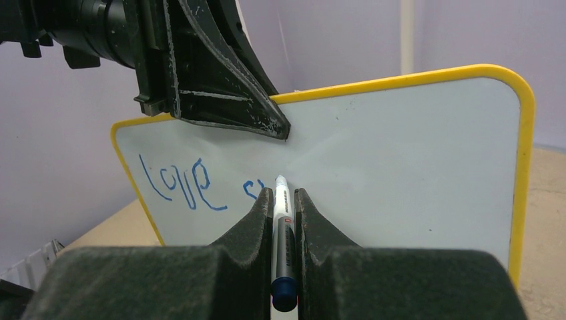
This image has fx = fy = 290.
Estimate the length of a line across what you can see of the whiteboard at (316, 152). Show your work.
Physical span ≈ 33.5 cm
Edges: (111, 131), (527, 175)
Span in pixels = √((527 − 111)² + (175 − 131)²) = 418 px
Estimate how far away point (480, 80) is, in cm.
14.4
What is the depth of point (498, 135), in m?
0.151
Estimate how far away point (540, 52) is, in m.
0.461
